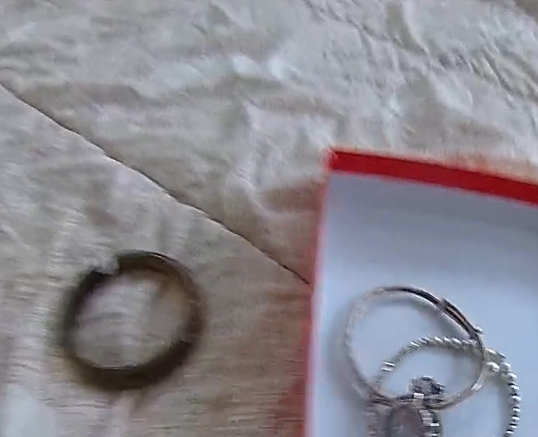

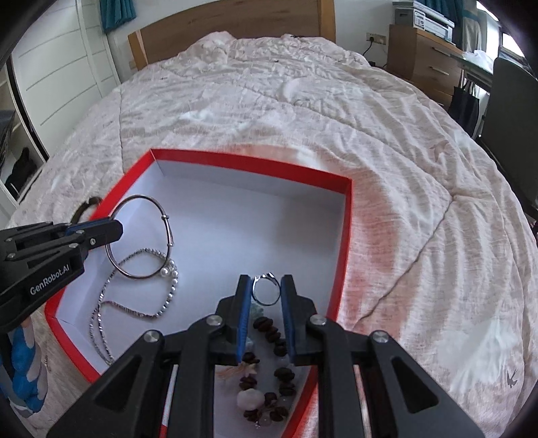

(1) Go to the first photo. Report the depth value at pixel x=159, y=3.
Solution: about 54.9 cm
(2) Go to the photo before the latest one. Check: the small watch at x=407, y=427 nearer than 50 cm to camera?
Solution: yes
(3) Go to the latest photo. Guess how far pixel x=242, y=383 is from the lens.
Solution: about 10.0 cm
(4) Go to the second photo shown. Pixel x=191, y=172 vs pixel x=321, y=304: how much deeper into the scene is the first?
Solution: about 7.0 cm
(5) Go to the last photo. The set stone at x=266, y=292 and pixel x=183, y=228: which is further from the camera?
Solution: pixel x=183, y=228
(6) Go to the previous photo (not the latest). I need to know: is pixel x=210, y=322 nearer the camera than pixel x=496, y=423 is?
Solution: no
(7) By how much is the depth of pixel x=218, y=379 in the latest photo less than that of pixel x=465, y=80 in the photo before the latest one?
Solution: 32.5 cm
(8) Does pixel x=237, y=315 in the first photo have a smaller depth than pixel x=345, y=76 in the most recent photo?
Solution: yes
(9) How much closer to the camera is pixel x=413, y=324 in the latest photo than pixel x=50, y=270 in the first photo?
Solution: 16.3 cm
